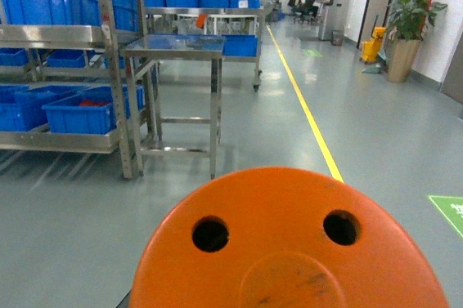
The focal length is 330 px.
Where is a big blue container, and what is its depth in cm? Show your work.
Location: (68, 118)
Opposite edges: (48, 122), (114, 108)
Span in pixels = √((114 − 48)² + (122 − 108)²) = 67 px
Actual span ≈ 36.6 cm
Depth = focal length × actual span ÷ span in pixels = 330 × 36.6 ÷ 67 = 180.3 cm
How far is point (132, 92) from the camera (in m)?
1.86
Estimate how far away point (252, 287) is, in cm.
7.4
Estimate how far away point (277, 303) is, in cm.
7.2
